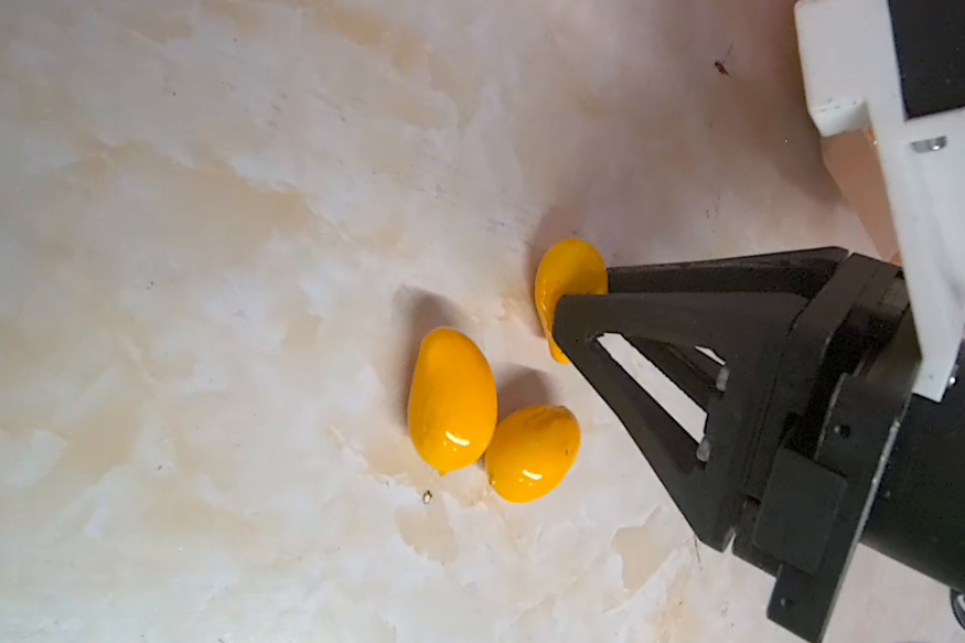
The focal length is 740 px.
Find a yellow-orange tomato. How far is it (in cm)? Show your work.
Location: (533, 447)
Opposite edges: (509, 500), (555, 406)
Size in the image = sqrt((555 - 509)^2 + (500 - 406)^2) = 105 px
True size ≈ 3.1 cm
Distance from the camera = focal length * true size / size in the image = 740 * 3.1 / 105 = 21.8 cm
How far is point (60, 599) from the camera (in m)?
0.159
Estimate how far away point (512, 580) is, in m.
0.253
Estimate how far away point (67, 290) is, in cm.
15.6
